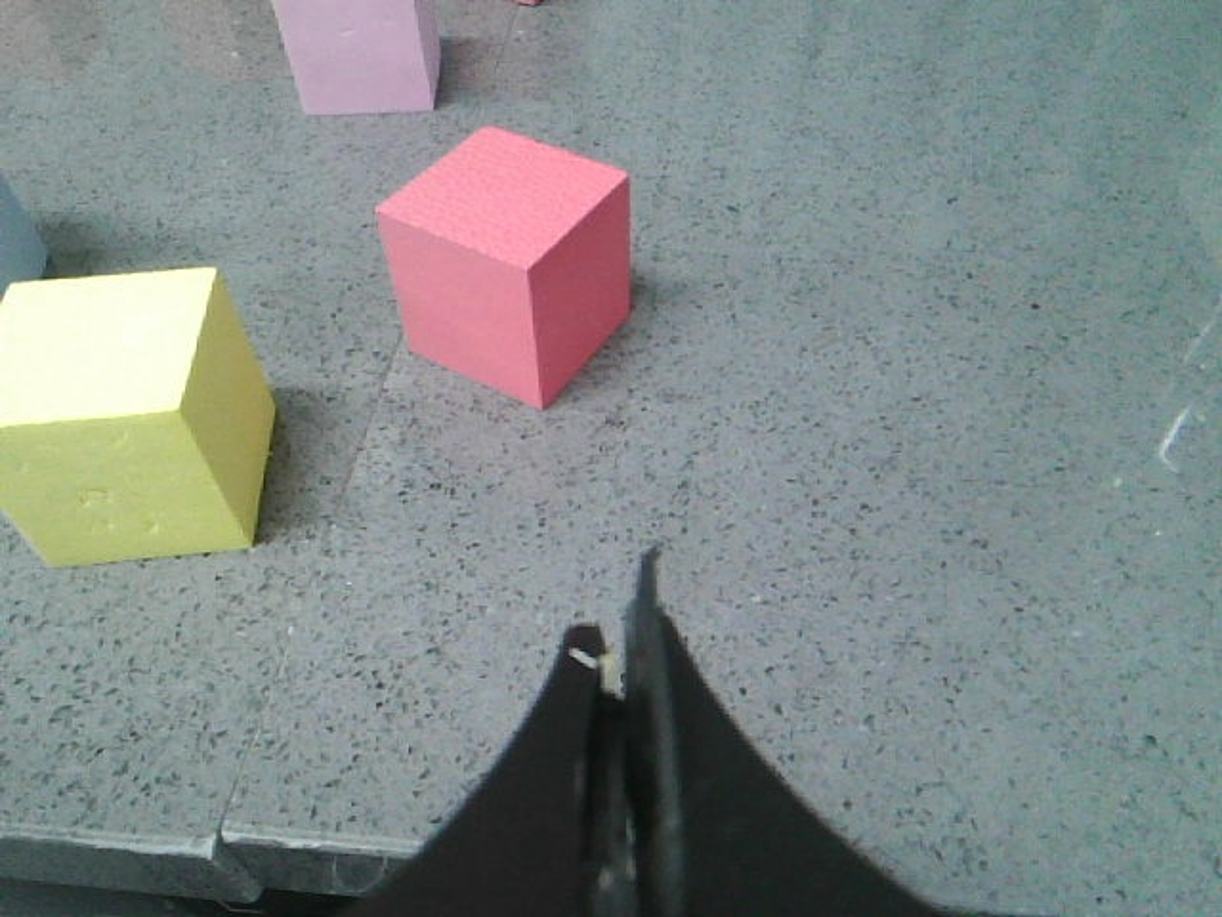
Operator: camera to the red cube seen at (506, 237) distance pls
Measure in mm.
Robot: 291 millimeters
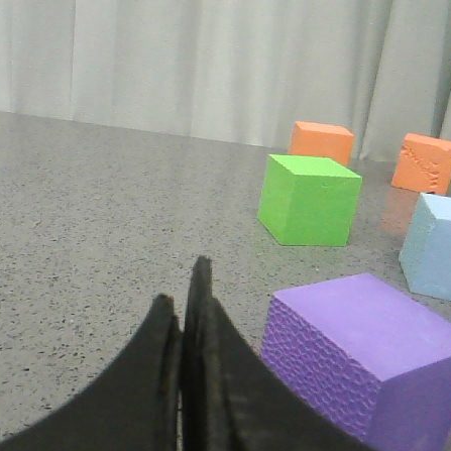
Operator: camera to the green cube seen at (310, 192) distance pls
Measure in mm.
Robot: 395 millimeters
